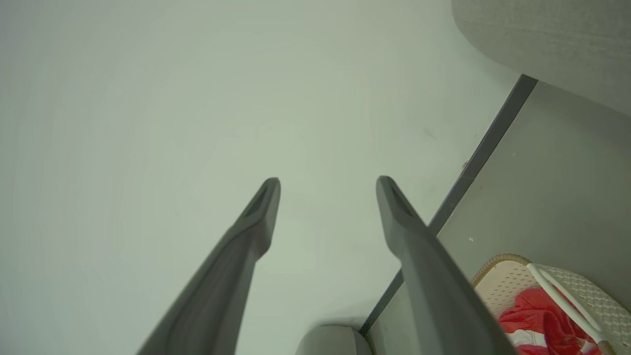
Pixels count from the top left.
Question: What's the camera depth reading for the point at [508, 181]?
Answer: The depth is 57.0 cm.

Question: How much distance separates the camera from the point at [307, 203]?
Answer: About 71.7 cm from the camera.

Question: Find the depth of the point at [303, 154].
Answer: Its depth is about 61.5 cm.

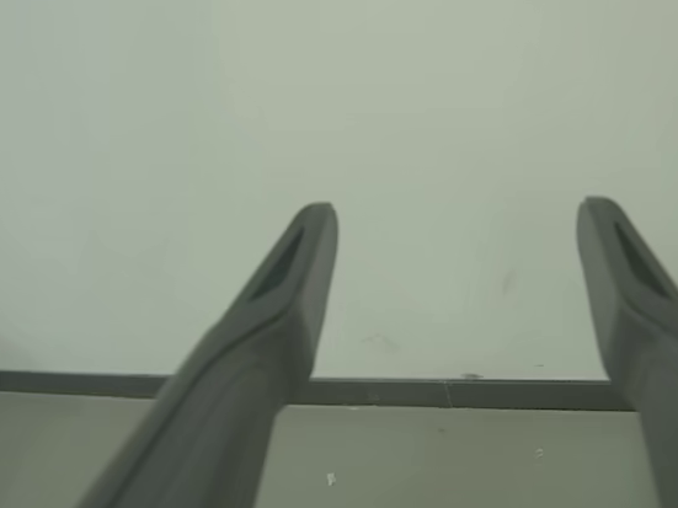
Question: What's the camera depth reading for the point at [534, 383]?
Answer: The depth is 71.6 cm.

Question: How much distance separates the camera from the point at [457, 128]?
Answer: About 55.5 cm from the camera.

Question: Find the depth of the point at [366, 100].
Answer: Its depth is about 57.4 cm.

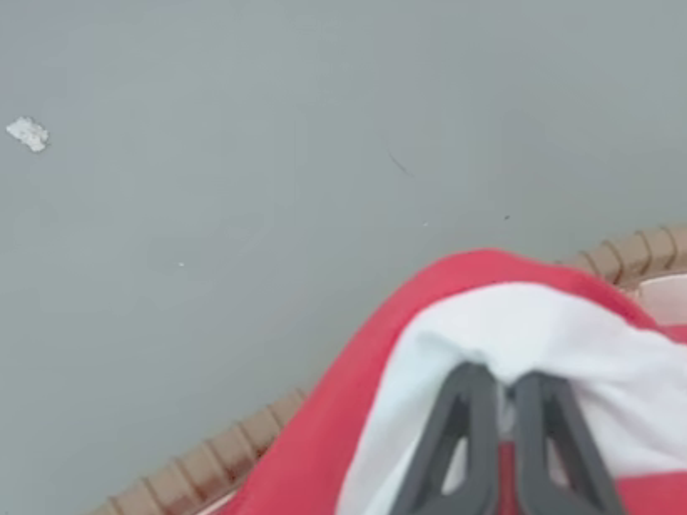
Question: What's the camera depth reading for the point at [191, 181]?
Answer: The depth is 33.9 cm.

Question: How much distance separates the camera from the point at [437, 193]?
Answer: About 34.2 cm from the camera.

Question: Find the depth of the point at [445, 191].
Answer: Its depth is about 34.2 cm.

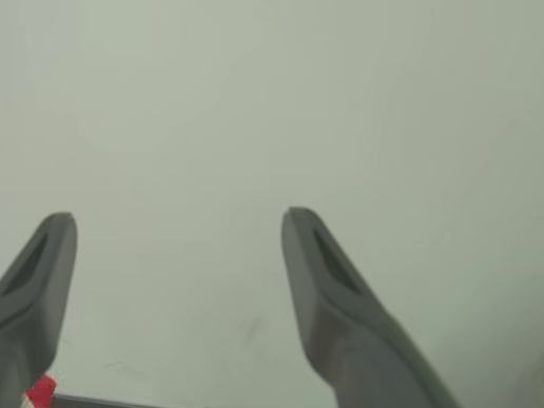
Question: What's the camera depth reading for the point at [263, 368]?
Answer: The depth is 58.9 cm.

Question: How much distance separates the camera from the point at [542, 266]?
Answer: About 47.5 cm from the camera.

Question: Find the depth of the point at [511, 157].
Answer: Its depth is about 43.2 cm.

